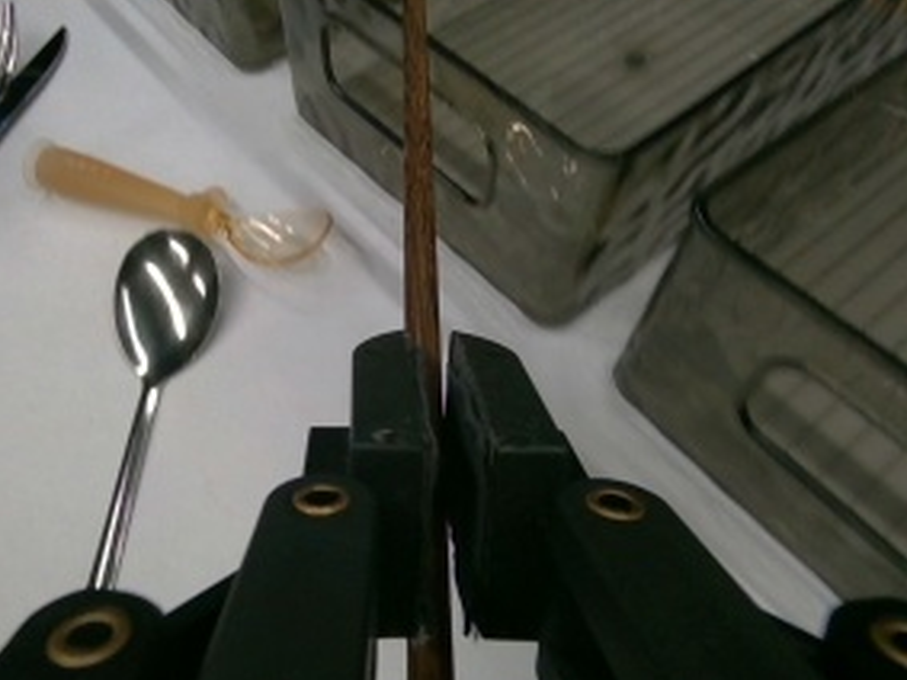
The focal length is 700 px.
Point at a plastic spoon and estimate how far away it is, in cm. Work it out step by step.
Location: (277, 238)
Edges: (31, 173), (318, 243)
Size in pixels = sqrt((318 - 31)^2 + (243 - 173)^2) = 295 px
Actual size: about 11.6 cm
Depth = focal length * actual size / size in pixels = 700 * 11.6 / 295 = 27.5 cm
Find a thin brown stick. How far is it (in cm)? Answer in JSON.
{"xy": [431, 643], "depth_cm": 8.1}
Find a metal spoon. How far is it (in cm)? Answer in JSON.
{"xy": [168, 274], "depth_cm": 23.2}
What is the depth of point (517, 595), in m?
0.075
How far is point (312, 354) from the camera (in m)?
0.230
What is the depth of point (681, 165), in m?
0.190
